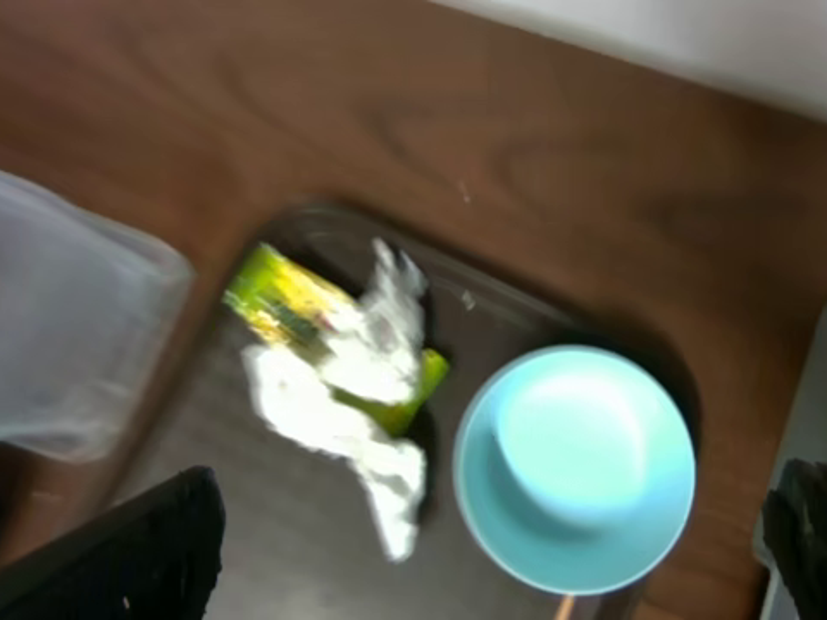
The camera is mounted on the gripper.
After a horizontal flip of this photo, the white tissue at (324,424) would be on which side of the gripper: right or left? Right
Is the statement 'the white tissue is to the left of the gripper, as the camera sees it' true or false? True
